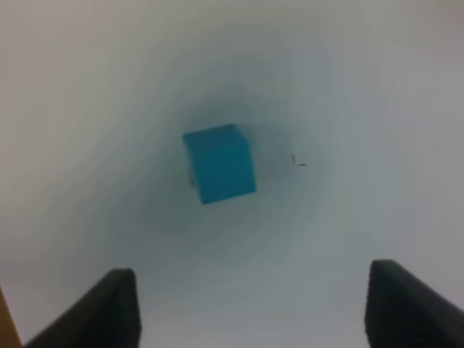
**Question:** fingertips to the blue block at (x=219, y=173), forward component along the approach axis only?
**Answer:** About 178 millimetres.

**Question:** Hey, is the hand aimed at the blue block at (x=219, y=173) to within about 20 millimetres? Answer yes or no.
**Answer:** No.

